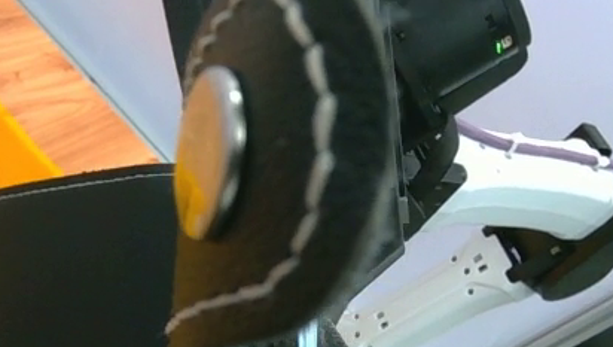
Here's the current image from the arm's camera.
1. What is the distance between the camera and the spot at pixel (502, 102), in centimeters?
81.4 centimeters.
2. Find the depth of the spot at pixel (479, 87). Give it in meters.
0.320 meters.
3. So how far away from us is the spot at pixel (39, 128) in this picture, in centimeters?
74.7 centimeters.
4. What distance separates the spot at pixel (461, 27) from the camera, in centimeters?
28.8 centimeters.
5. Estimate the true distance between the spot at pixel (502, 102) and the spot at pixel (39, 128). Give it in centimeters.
55.7 centimeters.
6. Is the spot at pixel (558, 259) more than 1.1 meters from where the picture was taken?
No.
